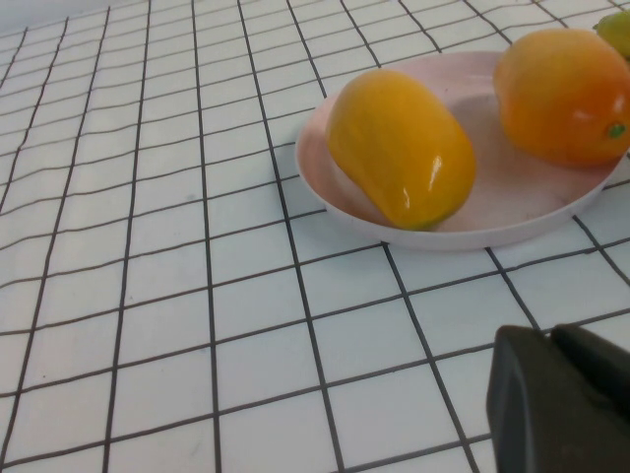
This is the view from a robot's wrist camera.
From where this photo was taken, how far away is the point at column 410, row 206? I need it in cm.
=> 27.9 cm
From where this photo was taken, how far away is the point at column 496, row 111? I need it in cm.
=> 37.8 cm
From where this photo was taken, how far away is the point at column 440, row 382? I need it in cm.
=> 24.7 cm
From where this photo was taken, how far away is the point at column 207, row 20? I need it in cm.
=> 59.6 cm
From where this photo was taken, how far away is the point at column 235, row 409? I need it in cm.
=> 25.6 cm
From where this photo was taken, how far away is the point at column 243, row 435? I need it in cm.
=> 24.6 cm
